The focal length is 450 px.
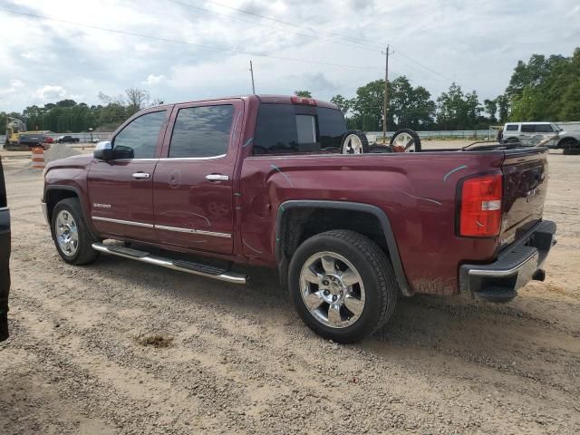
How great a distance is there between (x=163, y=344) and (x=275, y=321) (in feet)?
3.10

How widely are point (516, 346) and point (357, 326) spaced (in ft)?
3.90

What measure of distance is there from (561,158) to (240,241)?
2410 cm

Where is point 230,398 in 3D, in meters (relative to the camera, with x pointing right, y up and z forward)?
(-0.36, -1.10, 2.74)

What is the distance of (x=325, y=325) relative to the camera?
3.39 meters

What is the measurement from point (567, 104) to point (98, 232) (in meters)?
63.6

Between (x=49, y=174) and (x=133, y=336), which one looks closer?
(x=133, y=336)

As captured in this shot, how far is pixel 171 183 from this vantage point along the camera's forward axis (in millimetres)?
4250

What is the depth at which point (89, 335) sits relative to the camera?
11.8 feet

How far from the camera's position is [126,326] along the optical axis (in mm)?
3775

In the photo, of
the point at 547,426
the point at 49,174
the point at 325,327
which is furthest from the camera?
the point at 49,174

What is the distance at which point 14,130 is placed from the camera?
48.6m

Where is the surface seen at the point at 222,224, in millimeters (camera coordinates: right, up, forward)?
(-593, -60, 3959)

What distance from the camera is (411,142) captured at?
4984 mm

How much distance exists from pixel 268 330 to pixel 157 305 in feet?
3.97

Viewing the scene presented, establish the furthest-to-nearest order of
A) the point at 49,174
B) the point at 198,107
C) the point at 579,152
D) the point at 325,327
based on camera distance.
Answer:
the point at 579,152 → the point at 49,174 → the point at 198,107 → the point at 325,327

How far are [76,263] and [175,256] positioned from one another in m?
1.21

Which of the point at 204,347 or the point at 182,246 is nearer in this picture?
the point at 204,347

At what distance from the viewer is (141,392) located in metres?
2.82

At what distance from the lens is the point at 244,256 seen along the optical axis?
13.0 ft

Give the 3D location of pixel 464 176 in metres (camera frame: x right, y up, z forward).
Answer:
(1.05, 0.25, 2.72)

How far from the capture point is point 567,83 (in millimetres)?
60875

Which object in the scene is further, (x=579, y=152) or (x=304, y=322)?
(x=579, y=152)
